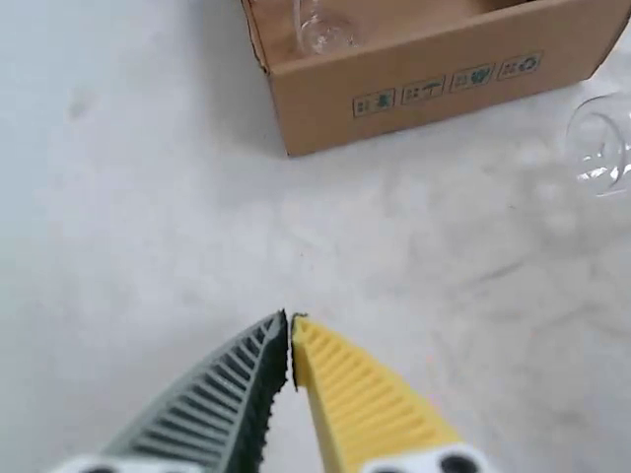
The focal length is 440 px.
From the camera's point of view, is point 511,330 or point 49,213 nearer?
point 511,330

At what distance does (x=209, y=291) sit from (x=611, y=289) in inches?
6.60

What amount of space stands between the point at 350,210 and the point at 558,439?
0.399 ft

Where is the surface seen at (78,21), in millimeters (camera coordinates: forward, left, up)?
(308, 165, 150)

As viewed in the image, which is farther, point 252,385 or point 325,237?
point 325,237

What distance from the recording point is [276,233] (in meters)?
0.213

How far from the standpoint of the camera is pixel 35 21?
31.5 centimetres

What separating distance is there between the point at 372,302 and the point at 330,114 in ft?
0.296

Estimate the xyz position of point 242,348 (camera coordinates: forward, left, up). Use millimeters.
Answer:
(109, 18, -27)

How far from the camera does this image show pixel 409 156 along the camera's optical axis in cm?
22.0

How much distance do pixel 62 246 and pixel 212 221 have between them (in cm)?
8.0

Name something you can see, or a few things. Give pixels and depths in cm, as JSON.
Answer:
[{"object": "box", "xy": [434, 74], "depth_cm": 20.2}]

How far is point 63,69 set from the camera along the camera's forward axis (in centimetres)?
29.0

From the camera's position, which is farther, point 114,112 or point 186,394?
point 114,112

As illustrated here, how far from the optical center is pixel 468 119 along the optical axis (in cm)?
22.5

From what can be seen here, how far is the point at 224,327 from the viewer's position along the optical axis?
0.193 metres

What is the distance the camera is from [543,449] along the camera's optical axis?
0.515ft

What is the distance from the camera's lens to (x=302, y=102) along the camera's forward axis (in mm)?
199
